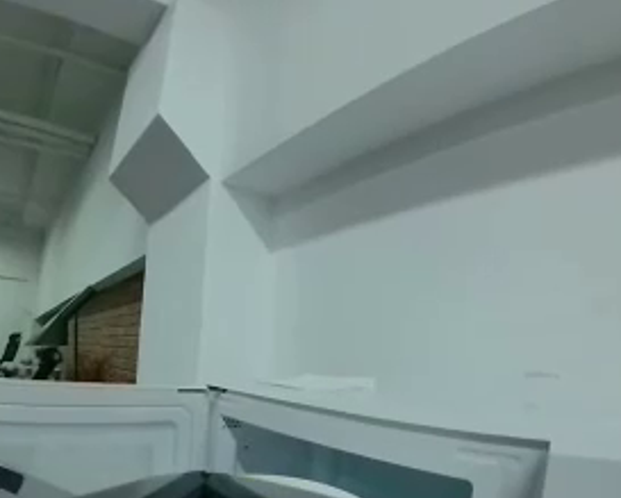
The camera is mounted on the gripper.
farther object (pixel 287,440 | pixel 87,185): pixel 87,185
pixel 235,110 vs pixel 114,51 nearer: pixel 235,110
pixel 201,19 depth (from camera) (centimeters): 95.5
